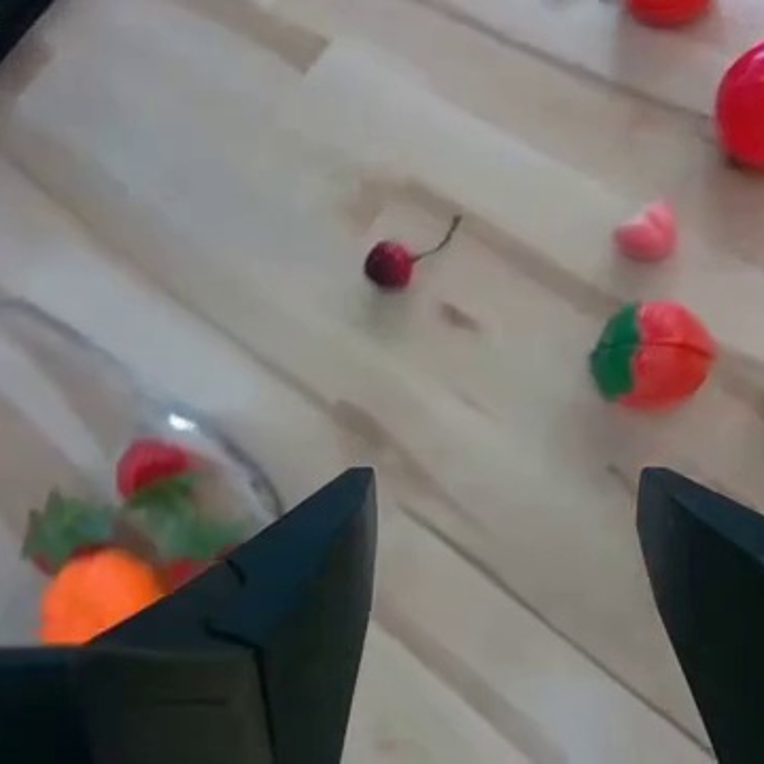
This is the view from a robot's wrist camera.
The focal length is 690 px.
<question>How far is the cherry at [389, 266] displaced sideways from the gripper fingers?</question>
<answer>43 millimetres to the left</answer>
<question>how far forward must the claw go to be level with the red strawberry at [153, 459]</question>
<answer>182 millimetres</answer>
<question>side-to-side offset of the red strawberry at [153, 459] from fingertips</question>
<answer>148 millimetres to the left</answer>
<question>Along the approach axis only, how far from the fingertips to the cherry at [389, 266]?</question>
<answer>223 millimetres</answer>
